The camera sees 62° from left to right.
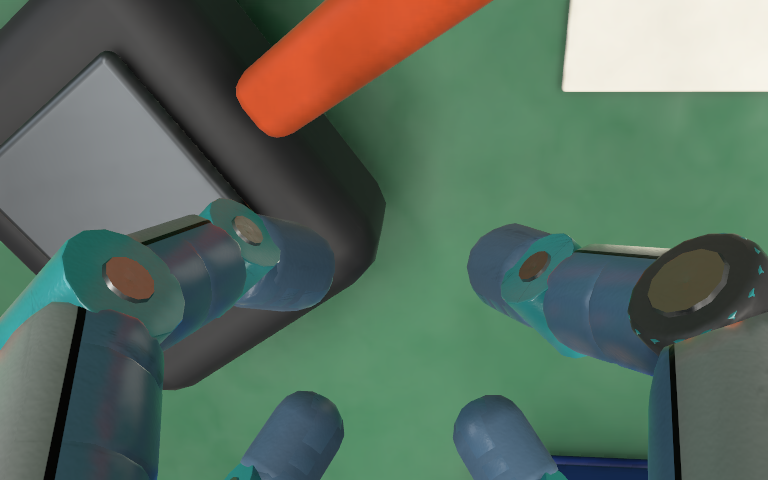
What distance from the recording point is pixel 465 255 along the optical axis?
0.809 feet

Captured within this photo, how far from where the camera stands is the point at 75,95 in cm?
16.4

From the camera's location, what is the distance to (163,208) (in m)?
0.175

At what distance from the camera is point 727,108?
21.6 centimetres

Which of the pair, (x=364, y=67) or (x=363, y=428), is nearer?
(x=364, y=67)

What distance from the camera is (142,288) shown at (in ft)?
0.228

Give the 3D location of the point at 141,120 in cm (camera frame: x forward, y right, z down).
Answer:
(16.5, -6.3, -3.1)

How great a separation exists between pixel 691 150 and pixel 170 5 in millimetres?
176

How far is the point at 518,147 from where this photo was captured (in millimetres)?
227

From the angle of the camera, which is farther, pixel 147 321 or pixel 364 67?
pixel 364 67

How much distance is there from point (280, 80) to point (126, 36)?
5.4cm

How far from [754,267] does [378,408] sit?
0.767 ft

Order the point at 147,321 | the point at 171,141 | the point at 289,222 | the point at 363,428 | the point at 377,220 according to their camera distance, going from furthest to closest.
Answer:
the point at 363,428
the point at 377,220
the point at 171,141
the point at 289,222
the point at 147,321

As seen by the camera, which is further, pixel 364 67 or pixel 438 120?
pixel 438 120

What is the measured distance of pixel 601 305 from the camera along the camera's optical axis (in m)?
0.077

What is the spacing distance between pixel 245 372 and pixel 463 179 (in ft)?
0.422

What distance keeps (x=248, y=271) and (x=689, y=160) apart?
7.32 inches

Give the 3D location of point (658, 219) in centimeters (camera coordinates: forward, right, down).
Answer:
(23.4, 10.1, -0.8)

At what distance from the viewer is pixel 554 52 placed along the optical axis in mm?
213

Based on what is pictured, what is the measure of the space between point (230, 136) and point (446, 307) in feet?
0.398

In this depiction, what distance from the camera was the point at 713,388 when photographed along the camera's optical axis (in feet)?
0.182

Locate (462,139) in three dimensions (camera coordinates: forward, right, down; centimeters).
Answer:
(22.8, 2.8, -3.6)

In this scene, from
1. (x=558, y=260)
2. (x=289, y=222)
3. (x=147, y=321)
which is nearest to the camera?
(x=147, y=321)
